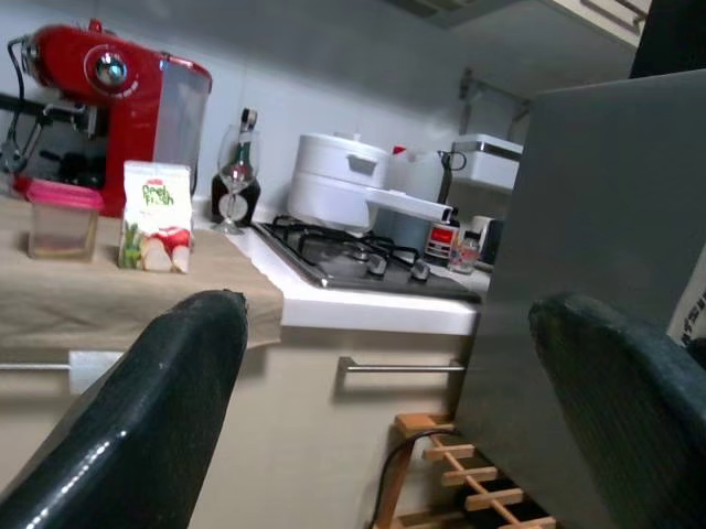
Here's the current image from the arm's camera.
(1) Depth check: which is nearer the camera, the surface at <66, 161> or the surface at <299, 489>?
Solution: the surface at <299, 489>
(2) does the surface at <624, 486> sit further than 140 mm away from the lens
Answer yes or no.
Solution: no
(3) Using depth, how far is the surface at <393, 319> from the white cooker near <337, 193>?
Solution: ~347 mm
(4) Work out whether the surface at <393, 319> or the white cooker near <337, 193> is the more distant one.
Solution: the white cooker near <337, 193>
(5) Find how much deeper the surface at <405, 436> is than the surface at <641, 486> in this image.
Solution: ~588 mm
